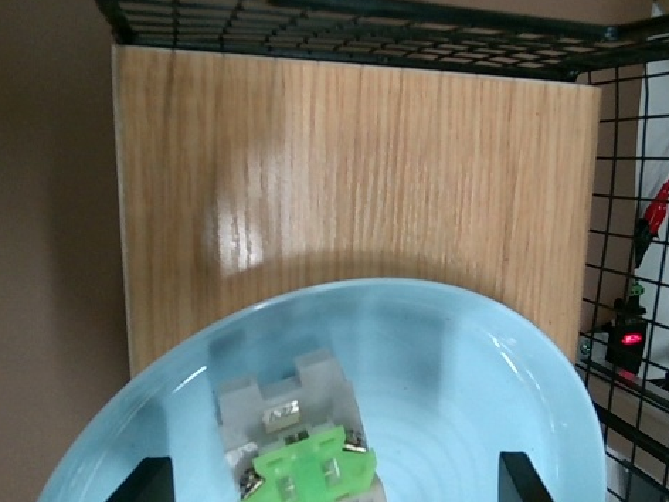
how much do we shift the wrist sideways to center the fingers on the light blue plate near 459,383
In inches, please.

1.5 in right

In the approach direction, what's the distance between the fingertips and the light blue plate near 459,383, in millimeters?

about 22 mm

